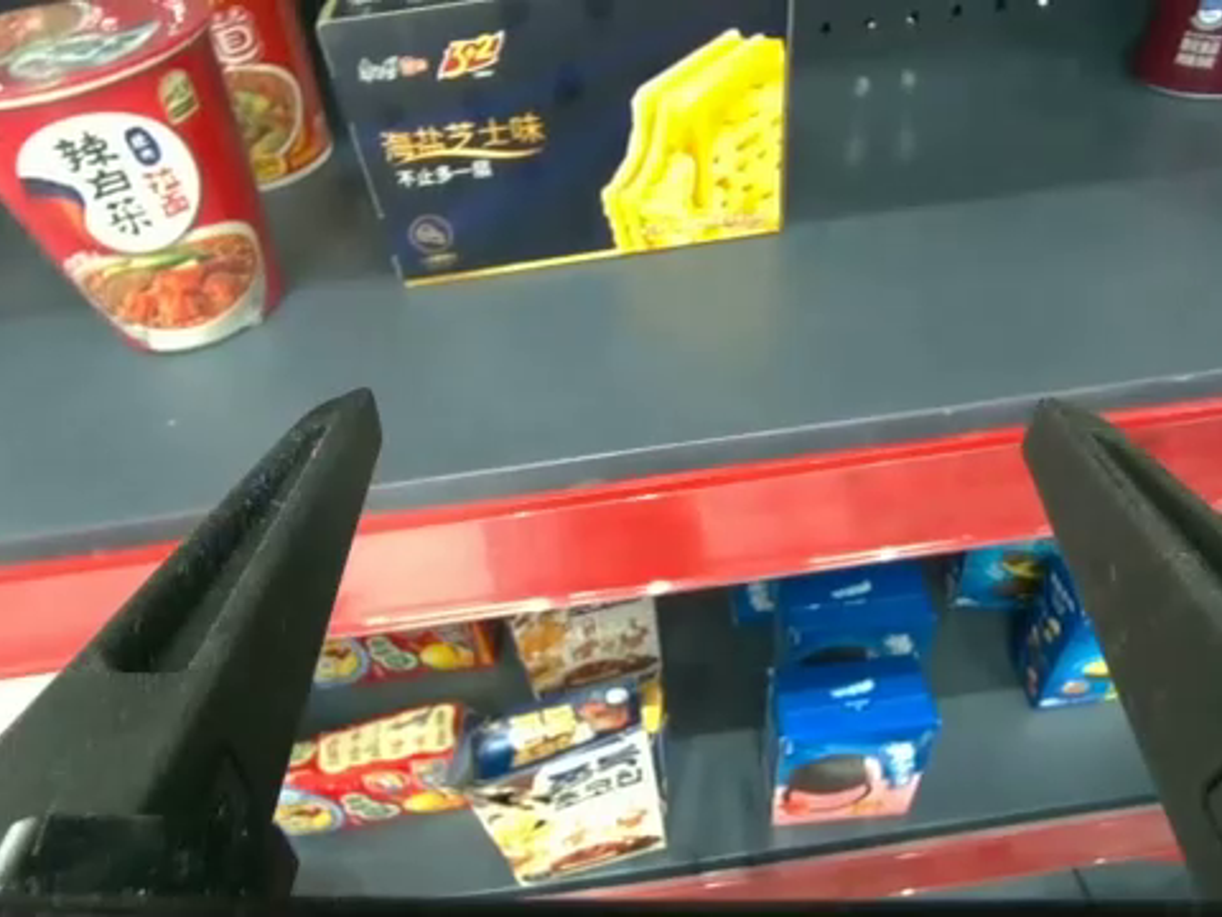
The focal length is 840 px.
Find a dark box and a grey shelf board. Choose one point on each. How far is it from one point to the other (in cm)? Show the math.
Dark box: pixel (566, 123), depth ≈ 29.9 cm
Grey shelf board: pixel (1070, 233), depth ≈ 33.9 cm
Offset across the image ≈ 20.3 cm
Depth offset = 33.9 - 29.9 = 4.0 cm
Distance = √(offset across the image² + depth offset²) = √(20.3² + 4.0²) = 20.7 cm
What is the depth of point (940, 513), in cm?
27.4
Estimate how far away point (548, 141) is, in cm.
30.3
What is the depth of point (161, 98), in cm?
26.0
